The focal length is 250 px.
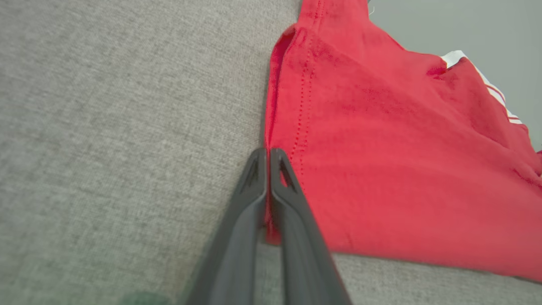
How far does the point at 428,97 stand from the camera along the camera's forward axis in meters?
0.207

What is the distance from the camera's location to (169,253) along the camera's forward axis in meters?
0.074

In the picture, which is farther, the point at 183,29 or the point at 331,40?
the point at 331,40

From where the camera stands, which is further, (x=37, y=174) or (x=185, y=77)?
(x=185, y=77)

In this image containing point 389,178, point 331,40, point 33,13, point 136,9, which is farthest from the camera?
point 331,40

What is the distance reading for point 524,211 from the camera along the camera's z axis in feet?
0.575

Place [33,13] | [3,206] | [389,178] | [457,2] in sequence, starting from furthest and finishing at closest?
[457,2], [389,178], [33,13], [3,206]

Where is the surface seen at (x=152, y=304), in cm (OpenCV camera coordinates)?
(-3.3, 4.2, 6.7)

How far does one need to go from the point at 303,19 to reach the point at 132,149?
0.507 ft

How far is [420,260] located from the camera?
0.122 m

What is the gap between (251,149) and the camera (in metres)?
0.104

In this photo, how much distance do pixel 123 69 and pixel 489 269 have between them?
217 mm

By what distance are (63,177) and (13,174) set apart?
0.49 inches

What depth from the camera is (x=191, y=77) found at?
106mm

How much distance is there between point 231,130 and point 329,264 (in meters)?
0.064

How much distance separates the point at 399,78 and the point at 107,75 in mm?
202

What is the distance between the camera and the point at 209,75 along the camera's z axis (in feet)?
0.364

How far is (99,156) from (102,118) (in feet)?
0.047

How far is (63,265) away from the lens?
0.061 meters

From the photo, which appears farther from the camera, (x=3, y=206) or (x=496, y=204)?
(x=496, y=204)

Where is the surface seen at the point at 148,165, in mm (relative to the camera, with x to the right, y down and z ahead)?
(-42, 4, 81)

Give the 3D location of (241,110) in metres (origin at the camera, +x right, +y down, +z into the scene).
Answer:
(-0.013, -0.020, 0.111)

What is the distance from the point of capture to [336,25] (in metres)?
0.175
